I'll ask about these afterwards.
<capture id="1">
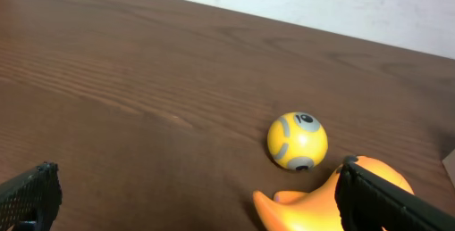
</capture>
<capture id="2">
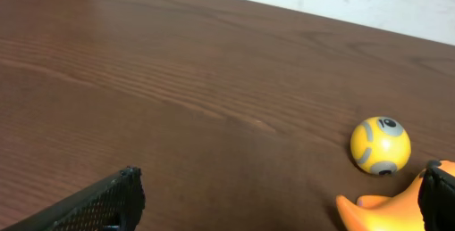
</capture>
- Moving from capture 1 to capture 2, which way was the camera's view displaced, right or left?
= left
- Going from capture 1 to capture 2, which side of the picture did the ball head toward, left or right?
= right
